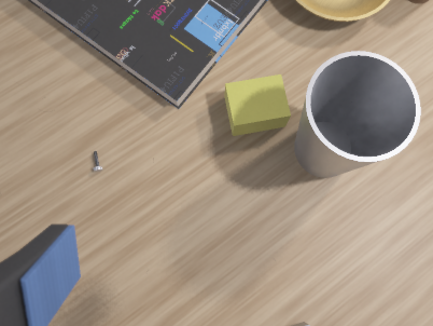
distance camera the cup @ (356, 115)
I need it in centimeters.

36.2 cm

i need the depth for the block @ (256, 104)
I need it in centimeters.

36.9 cm

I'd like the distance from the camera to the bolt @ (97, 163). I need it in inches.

15.1 in

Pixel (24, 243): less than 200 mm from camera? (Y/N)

N

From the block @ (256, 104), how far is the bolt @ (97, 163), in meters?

0.139 m

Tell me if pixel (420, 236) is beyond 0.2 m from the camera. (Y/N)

Y

